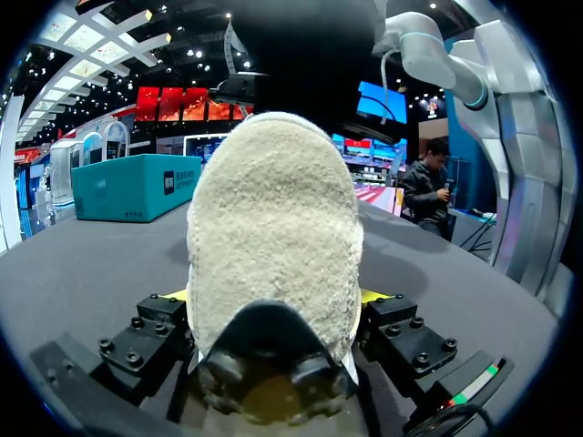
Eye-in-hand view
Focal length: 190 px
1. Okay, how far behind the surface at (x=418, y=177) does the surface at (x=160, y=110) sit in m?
2.83 metres
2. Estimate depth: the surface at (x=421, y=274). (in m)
0.18 metres
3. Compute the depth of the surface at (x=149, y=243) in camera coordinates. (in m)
0.24 metres
